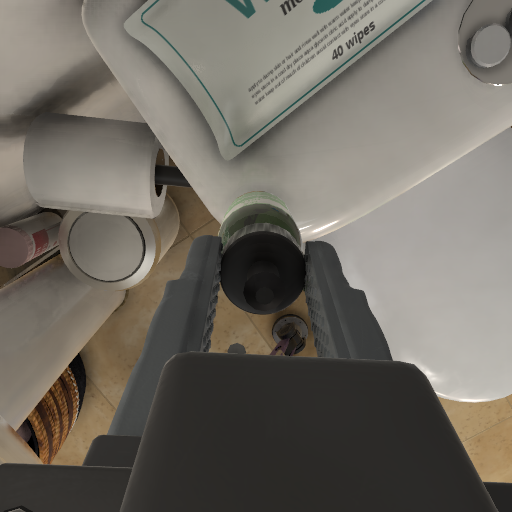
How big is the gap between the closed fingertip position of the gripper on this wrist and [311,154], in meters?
0.098

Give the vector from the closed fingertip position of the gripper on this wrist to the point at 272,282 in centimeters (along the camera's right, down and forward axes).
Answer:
(0.3, 0.8, -3.2)

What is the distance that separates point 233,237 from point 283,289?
0.119ft

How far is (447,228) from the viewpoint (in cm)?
60.9

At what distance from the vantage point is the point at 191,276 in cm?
13.2

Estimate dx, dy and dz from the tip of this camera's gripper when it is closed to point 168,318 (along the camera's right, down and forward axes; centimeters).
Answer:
(-2.6, 1.6, -5.8)

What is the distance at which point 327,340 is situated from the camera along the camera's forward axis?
0.112 metres

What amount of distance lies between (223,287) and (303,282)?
30mm

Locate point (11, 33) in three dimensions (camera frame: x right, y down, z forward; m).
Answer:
(-0.136, -0.124, 0.234)

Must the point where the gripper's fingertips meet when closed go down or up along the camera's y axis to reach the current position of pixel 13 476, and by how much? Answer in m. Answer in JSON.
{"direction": "down", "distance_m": 0.029}

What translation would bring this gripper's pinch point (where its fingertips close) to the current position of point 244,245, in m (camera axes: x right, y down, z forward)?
(-0.007, -0.004, -0.014)

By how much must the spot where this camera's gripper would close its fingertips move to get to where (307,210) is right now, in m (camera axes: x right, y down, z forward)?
(0.028, -0.028, 0.082)

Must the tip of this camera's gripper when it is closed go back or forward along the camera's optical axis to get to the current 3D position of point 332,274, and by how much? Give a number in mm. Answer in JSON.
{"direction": "back", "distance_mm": 30}

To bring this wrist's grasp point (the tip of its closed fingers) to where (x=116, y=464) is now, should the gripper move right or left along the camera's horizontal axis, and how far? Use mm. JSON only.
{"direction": "left", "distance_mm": 25}

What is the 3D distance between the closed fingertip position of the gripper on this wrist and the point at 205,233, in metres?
0.875

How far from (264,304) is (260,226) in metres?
0.038

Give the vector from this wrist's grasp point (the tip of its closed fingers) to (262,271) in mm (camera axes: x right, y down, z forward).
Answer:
(0, 5, -27)

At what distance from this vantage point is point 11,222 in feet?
2.558

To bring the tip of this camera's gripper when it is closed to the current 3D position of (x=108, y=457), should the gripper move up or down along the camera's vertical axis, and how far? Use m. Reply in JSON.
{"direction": "down", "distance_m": 0.033}

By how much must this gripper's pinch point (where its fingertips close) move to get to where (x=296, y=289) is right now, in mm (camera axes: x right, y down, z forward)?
(13, 12, -10)
